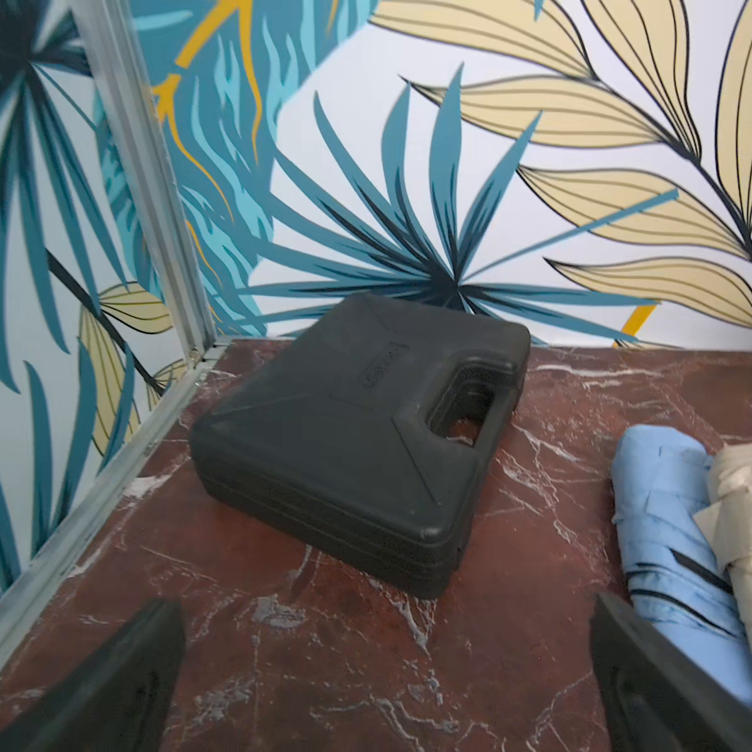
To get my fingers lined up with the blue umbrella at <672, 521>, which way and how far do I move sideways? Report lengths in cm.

right 16.7

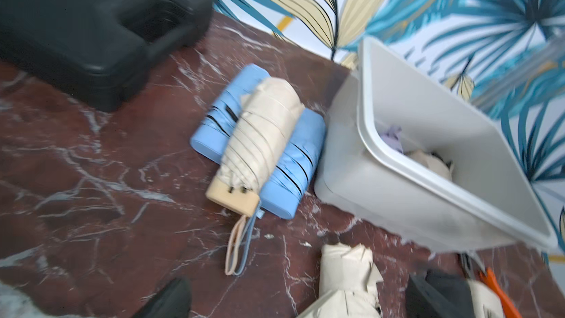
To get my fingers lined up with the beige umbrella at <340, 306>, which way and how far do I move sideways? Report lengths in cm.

right 4.6

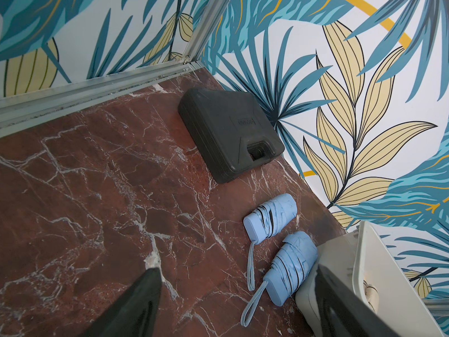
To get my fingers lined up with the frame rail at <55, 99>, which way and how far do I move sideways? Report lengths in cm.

left 27.6

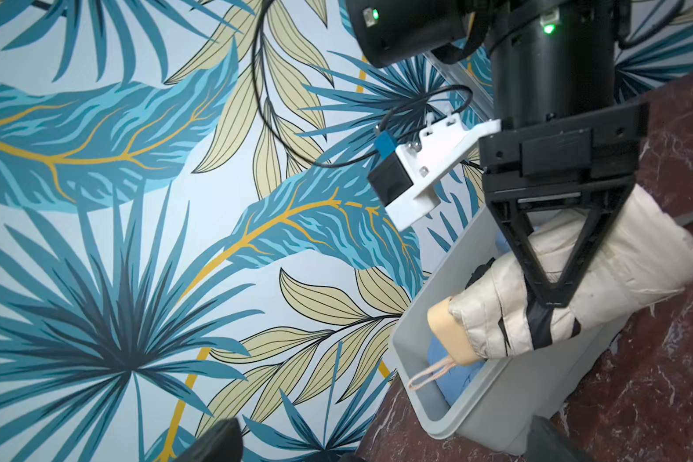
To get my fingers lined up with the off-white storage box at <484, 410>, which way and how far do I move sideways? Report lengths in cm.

right 10.9

